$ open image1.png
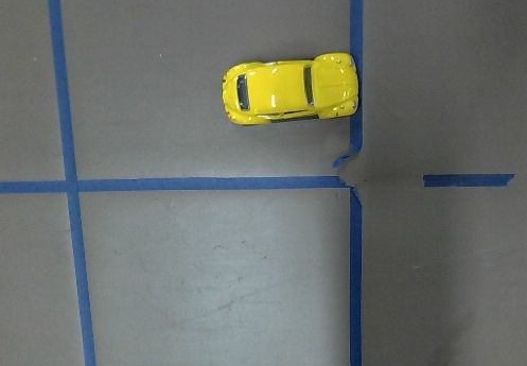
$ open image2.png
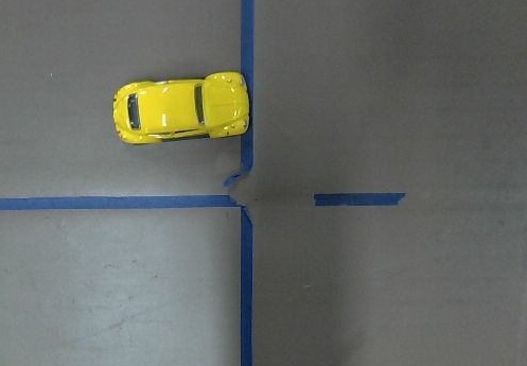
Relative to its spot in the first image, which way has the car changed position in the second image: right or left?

left

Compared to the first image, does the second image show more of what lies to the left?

no

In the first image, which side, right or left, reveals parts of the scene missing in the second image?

left

